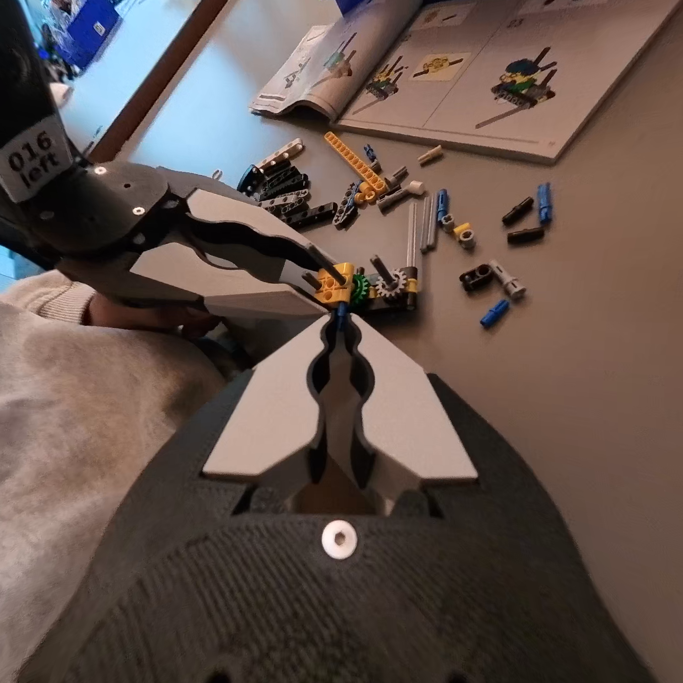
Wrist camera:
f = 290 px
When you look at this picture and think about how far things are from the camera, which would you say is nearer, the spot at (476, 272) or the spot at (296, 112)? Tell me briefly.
Going with the spot at (476, 272).
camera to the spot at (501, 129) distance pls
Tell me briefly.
I'd say 17.4 centimeters.
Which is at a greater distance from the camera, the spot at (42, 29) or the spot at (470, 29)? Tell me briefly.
My answer is the spot at (42, 29).
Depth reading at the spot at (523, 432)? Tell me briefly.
Roughly 12.3 centimeters from the viewpoint.
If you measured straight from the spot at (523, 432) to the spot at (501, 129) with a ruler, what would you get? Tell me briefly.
17.6 centimeters
